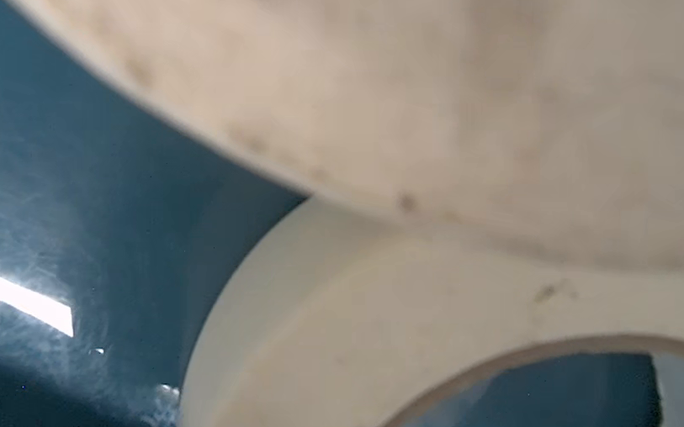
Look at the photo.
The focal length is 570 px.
Prompt: From where the camera stands, is the surface at (100, 350) or the surface at (256, 346) closer? Answer in JSON.
Response: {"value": "surface at (256, 346)"}

Prompt: Does the surface at (436, 378) lie beyond 4.6cm of the camera? Answer in JSON.
Response: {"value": true}

Prompt: Guess how far the surface at (58, 140) is from the lens. In centimeters, please. No need to be exact. Answer in JSON.
Response: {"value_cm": 9}

